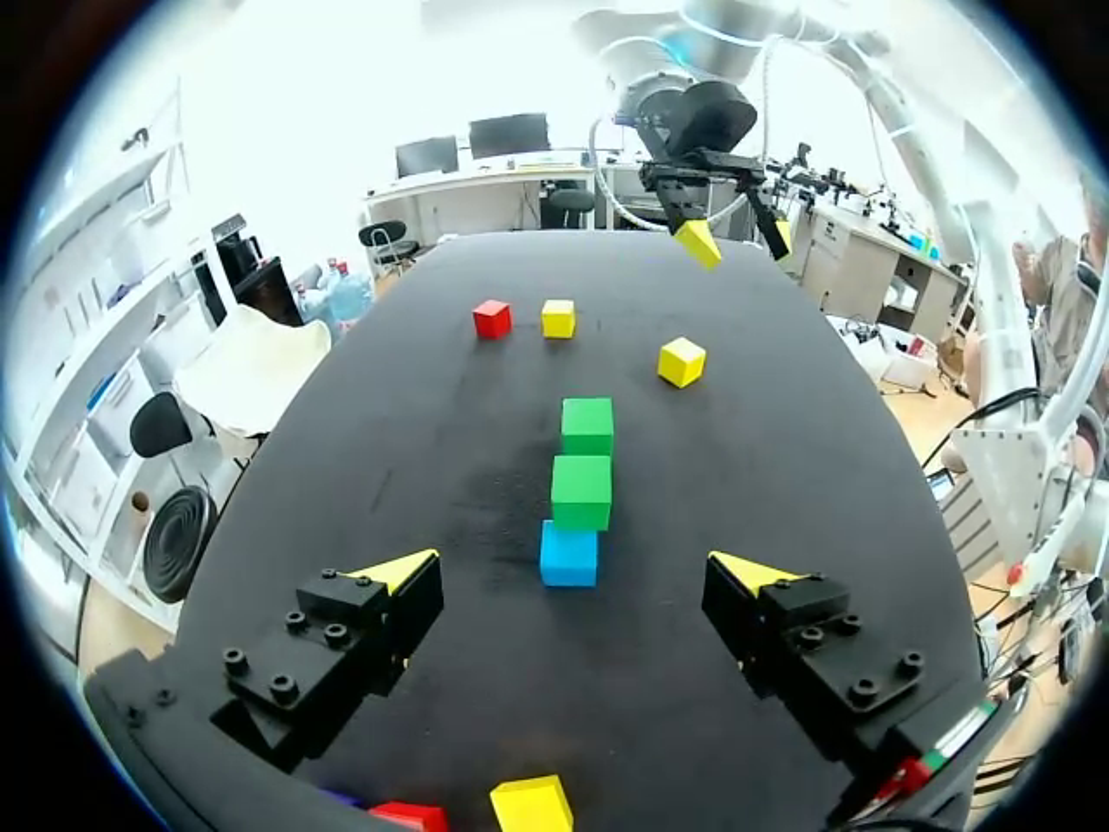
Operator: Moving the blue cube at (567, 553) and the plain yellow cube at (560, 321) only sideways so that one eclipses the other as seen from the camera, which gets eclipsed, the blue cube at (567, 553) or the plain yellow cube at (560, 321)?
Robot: the plain yellow cube
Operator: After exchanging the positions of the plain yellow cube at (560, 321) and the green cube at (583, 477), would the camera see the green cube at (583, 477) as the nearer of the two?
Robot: no
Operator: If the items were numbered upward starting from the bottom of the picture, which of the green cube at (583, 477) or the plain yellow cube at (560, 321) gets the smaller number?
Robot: the green cube
